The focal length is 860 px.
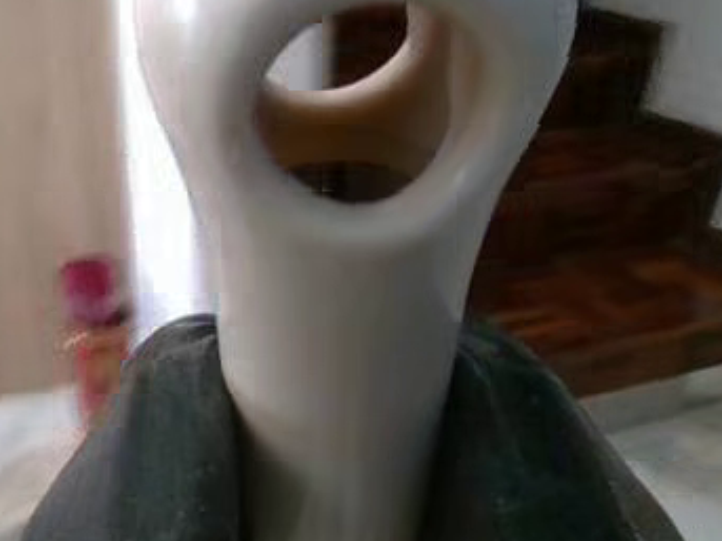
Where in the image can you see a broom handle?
(344, 209)

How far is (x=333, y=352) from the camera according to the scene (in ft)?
0.219

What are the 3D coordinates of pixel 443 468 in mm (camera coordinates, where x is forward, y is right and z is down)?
(80, 7, 18)

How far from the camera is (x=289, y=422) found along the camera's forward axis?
72 millimetres

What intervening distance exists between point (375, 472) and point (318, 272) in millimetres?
23

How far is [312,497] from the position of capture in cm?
7.7

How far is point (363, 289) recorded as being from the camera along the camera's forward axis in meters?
0.064

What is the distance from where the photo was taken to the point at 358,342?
66 mm

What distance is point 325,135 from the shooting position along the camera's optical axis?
7.0 cm

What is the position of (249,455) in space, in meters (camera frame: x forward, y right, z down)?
(0.077, -0.010, 0.017)

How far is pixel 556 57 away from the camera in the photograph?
0.065m

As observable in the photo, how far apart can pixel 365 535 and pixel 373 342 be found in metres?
0.025

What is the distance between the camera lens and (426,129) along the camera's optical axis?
6.9 cm
